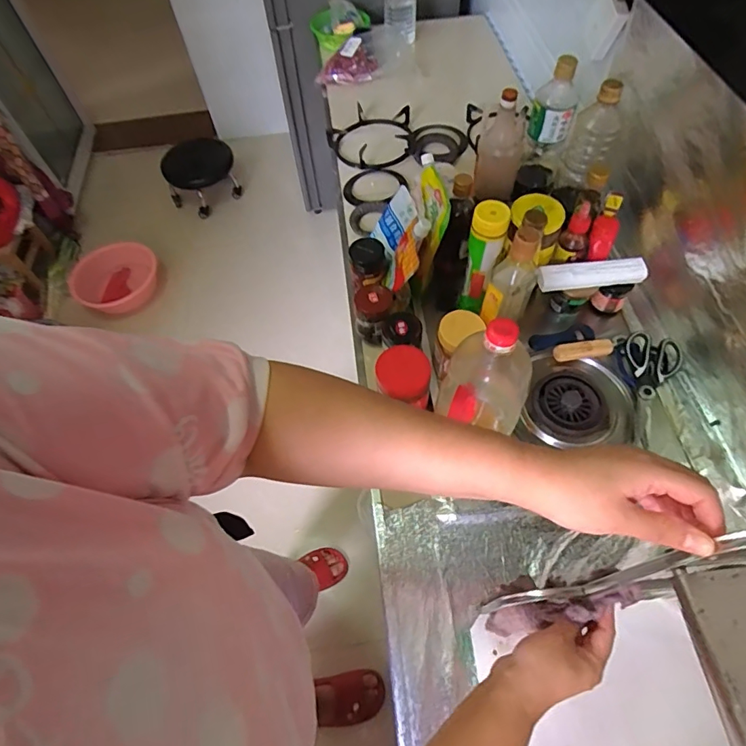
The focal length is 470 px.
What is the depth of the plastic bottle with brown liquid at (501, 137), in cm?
94.0
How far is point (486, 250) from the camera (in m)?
0.73
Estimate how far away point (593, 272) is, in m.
0.78
